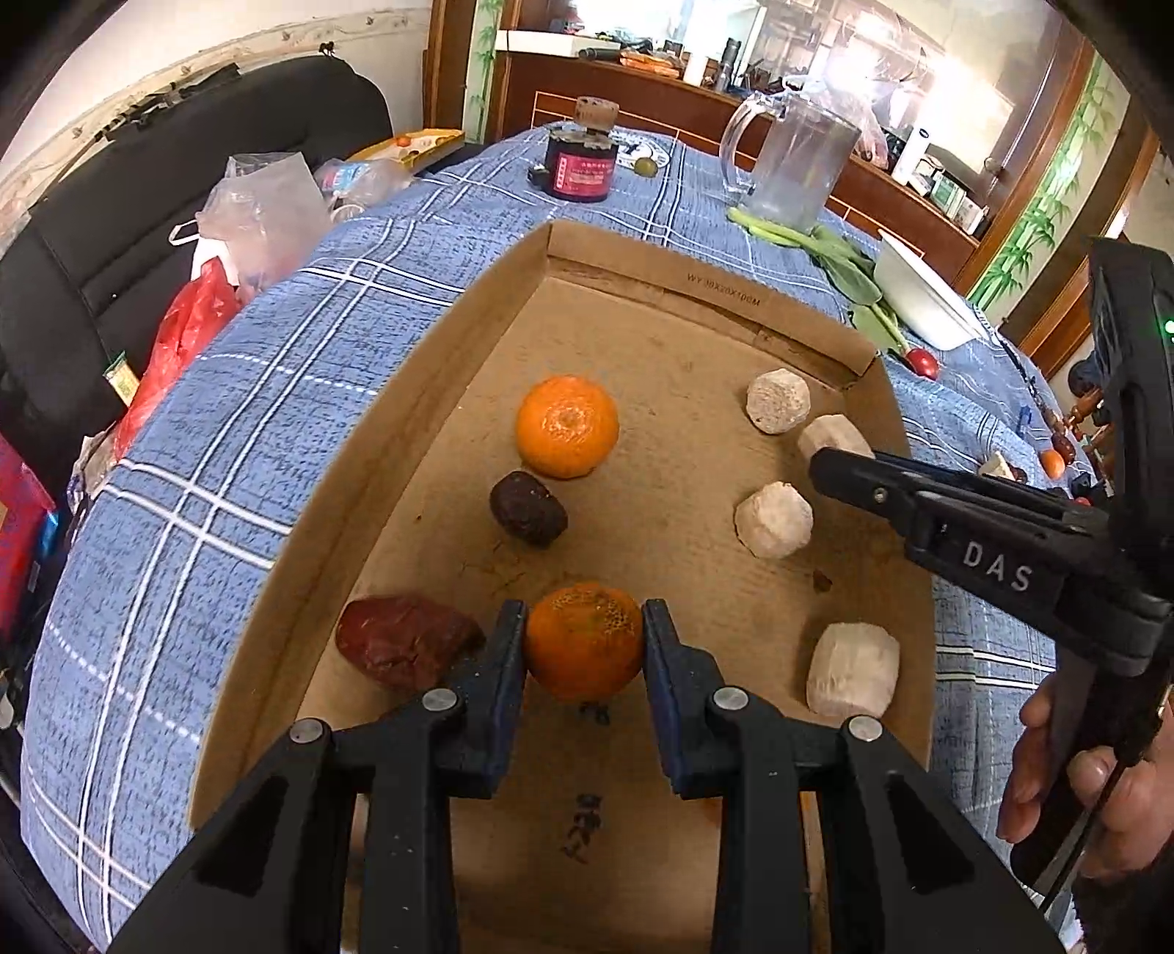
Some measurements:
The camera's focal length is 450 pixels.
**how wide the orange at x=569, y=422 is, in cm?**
For the orange at x=569, y=422, the width is 3.6 cm.

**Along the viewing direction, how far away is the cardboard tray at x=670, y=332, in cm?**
Looking through the camera, the cardboard tray at x=670, y=332 is about 23.1 cm away.

